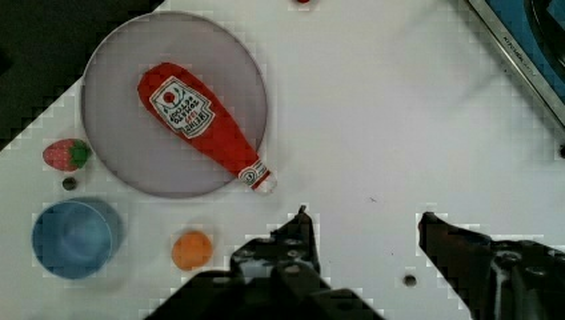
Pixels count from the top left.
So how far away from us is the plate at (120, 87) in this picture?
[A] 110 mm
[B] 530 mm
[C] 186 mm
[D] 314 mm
[B] 530 mm
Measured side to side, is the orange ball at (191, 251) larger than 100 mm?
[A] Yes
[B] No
[B] No
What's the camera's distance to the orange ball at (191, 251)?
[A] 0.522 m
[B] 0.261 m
[A] 0.522 m
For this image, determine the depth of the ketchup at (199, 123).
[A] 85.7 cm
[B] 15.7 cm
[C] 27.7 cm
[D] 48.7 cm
[D] 48.7 cm
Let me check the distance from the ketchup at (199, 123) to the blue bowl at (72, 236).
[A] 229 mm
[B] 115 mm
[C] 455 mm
[A] 229 mm
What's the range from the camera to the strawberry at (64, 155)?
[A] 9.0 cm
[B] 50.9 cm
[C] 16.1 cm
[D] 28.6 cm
[B] 50.9 cm
